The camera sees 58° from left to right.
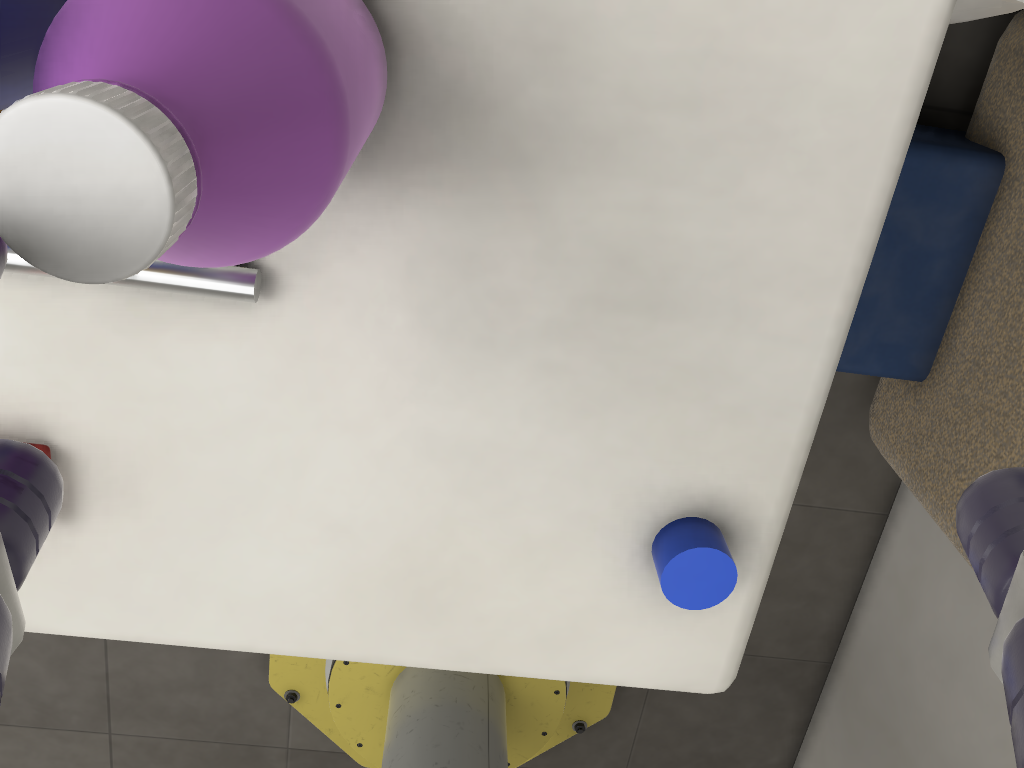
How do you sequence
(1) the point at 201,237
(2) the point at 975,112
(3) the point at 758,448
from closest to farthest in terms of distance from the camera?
(1) the point at 201,237, (3) the point at 758,448, (2) the point at 975,112

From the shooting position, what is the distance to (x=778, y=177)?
37.5 centimetres

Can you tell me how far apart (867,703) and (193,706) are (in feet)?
3.603

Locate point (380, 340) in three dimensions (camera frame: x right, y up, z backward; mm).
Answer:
(-57, 19, -400)

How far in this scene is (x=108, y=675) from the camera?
1.523 meters

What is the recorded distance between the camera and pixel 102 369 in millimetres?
402

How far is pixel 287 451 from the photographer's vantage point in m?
0.422

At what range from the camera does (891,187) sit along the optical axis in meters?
0.383

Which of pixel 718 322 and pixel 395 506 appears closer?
pixel 718 322

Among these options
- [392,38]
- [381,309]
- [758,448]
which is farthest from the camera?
[758,448]

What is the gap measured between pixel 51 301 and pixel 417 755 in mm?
928

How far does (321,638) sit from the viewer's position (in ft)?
1.538

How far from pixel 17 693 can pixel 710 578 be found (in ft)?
4.903

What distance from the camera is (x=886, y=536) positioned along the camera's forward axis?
4.712 ft

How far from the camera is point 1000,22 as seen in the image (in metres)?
1.130

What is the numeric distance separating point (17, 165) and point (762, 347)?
1.028 feet

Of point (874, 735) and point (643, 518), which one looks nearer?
point (643, 518)

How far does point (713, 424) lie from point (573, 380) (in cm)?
6.9

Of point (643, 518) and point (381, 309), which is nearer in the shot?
point (381, 309)

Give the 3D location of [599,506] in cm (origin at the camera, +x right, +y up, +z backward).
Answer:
(4.2, -5.8, -44.0)

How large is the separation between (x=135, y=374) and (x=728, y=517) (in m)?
0.281

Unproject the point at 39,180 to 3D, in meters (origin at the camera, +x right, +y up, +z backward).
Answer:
(-0.086, 0.037, -0.169)

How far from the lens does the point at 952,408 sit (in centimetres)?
105.2
